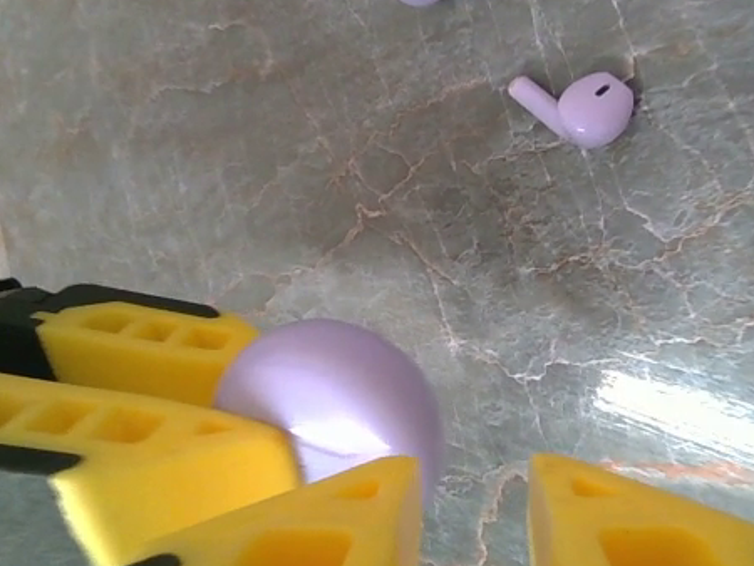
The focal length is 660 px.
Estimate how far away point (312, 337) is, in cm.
13.0
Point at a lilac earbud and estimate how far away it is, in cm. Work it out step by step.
Position in the image: (590, 116)
Edge pixels: (571, 84), (575, 142)
Apparent size = sqrt((575 - 571)**2 + (142 - 84)**2) = 58 px
Physical size ~ 1.3 cm
Depth = focal length * physical size / apparent size = 660 * 1.3 / 58 = 14.8 cm
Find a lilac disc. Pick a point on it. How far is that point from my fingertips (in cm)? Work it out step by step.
Where the fingertips would meet: at (475, 483), depth ~ 9.3 cm
Lilac disc: at (325, 380), depth ~ 12.4 cm
Forward = object depth - fingertip depth = 12.4 - 9.3 = 3.1 cm
Right of the fingertips ~ -2.8 cm
Down from the fingertips ~ -0.8 cm
Distance = sqrt(forward**2 + right**2 + down**2) = sqrt(3.1**2 + (-2.8)**2 + (-0.8)**2) = 4.3 cm
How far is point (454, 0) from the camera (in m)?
0.17
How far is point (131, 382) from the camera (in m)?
0.14
